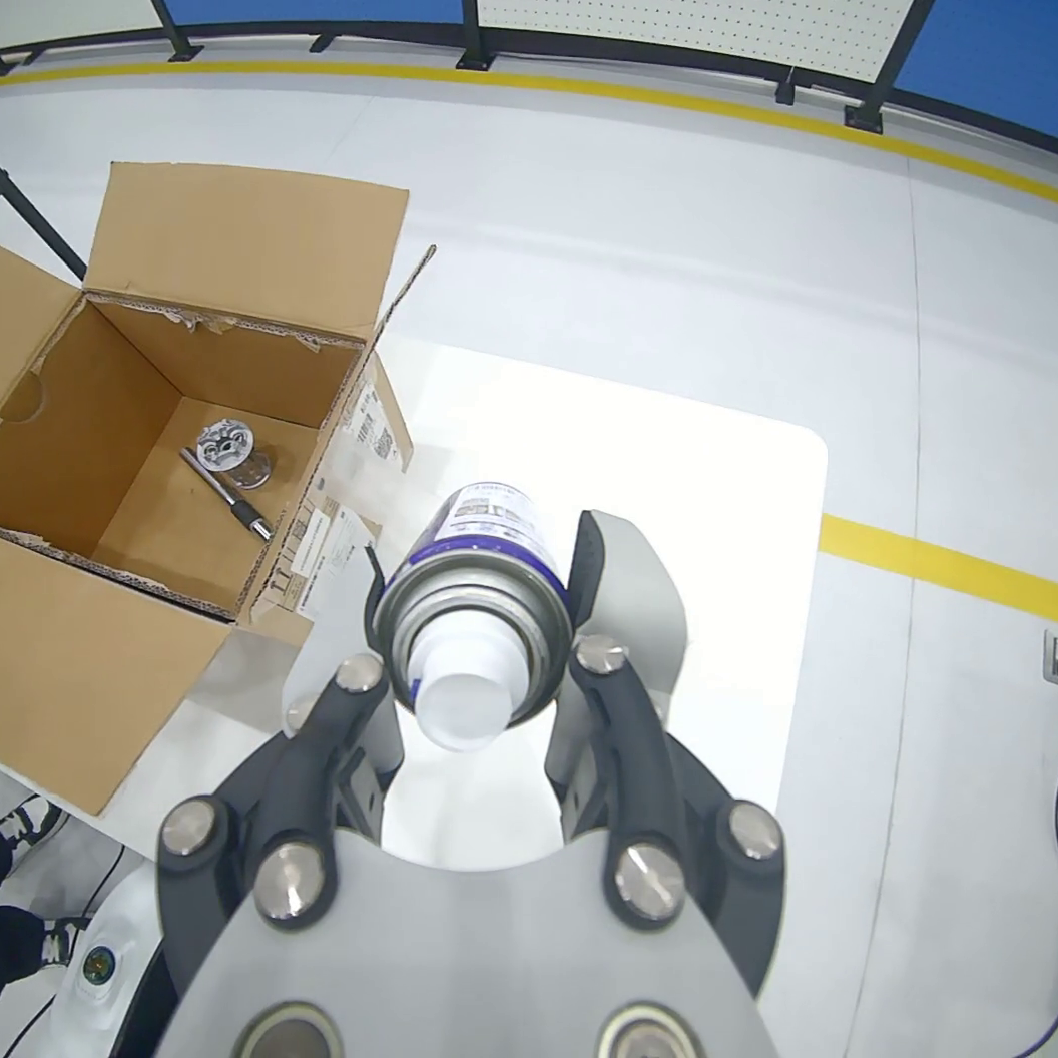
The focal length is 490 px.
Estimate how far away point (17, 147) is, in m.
1.810
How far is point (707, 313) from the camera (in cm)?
135.1
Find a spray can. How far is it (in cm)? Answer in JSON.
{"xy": [473, 629], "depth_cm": 9.0}
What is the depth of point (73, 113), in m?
1.868
